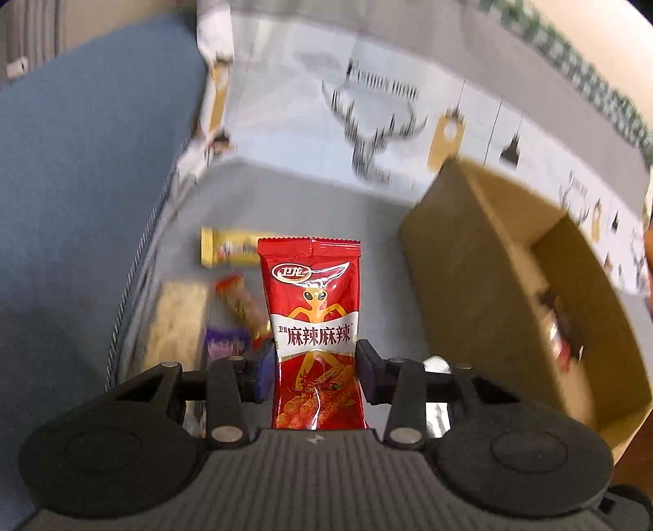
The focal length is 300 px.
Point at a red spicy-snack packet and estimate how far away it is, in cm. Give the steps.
Position in the image: (311, 279)
Edges: (274, 335), (356, 331)
Apparent size = √((356 - 274)² + (335 - 331)²) = 82 px
Actual size ≈ 4.1 cm
Distance from the camera = focal length · actual size / apparent size = 300 · 4.1 / 82 = 15.0 cm
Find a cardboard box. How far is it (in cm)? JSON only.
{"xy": [484, 244], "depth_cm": 24.0}
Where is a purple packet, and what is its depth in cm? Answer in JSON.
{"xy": [220, 343], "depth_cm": 22.0}
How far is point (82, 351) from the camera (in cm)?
12.4
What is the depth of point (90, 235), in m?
0.13
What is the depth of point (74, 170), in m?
0.12
